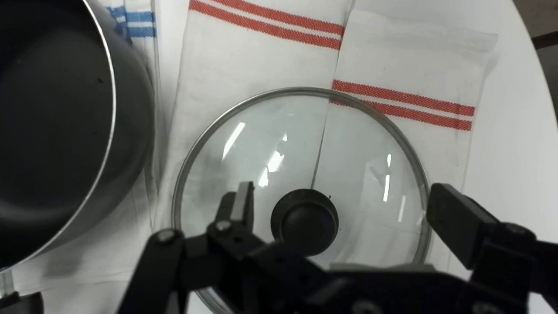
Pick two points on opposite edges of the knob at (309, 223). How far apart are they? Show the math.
Actual size ~ 5.8 cm
Opposite edges: (276, 204), (335, 238)
Size in the image = sqrt((335 - 276)**2 + (238 - 204)**2) = 68 px
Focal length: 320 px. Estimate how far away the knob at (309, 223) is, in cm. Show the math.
Distance = focal length * actual size / size in the image = 320 * 5.8 / 68 = 27.3 cm
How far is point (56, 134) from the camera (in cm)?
30.9
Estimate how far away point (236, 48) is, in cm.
30.5
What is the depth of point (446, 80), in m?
0.31
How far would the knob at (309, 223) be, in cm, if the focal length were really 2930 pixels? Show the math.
Distance = focal length * actual size / size in the image = 2930 * 5.8 / 68 = 249.9 cm
